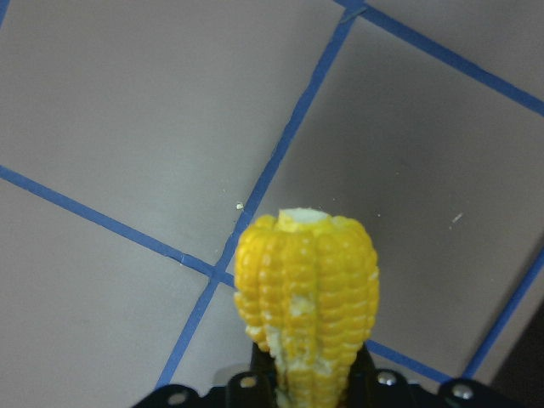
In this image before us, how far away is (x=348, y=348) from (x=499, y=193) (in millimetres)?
265

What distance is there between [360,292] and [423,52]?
25.2cm

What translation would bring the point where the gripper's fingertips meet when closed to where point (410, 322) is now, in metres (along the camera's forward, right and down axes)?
(0.186, 0.108, 0.045)

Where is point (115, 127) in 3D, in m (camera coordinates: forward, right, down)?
(0.317, -0.128, -0.062)

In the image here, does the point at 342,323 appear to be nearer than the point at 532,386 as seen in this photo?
Yes

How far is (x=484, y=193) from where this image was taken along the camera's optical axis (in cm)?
32.5

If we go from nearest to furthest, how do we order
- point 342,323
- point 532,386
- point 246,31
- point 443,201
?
point 342,323
point 246,31
point 443,201
point 532,386

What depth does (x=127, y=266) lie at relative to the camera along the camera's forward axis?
1.108 feet

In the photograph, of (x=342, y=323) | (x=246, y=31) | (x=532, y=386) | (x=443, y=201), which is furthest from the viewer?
(x=532, y=386)

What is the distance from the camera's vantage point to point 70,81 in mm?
310

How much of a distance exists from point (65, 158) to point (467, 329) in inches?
14.68

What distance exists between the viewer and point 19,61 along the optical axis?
307 mm

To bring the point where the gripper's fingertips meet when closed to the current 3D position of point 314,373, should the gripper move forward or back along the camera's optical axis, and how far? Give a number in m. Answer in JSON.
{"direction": "back", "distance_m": 0.034}

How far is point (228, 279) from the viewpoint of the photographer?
34.0 centimetres

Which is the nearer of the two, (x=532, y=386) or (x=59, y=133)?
(x=59, y=133)

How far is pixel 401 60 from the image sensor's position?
1.007 ft

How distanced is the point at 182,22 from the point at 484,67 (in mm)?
238

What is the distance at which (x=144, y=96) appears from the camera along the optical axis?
0.312m

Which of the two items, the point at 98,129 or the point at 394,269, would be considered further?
the point at 394,269

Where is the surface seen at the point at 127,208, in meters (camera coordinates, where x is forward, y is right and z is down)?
(0.329, -0.122, 0.003)

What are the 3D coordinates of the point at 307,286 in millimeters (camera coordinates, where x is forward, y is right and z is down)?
(118, 10, 24)

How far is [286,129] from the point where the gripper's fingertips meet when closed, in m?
0.196

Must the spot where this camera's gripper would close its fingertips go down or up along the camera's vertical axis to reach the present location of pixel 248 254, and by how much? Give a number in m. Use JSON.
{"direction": "up", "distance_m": 0.042}

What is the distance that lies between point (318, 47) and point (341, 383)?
26.1cm

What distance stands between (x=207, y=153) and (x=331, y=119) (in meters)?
0.104

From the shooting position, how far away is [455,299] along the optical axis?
0.342 meters

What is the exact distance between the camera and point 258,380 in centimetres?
11.4
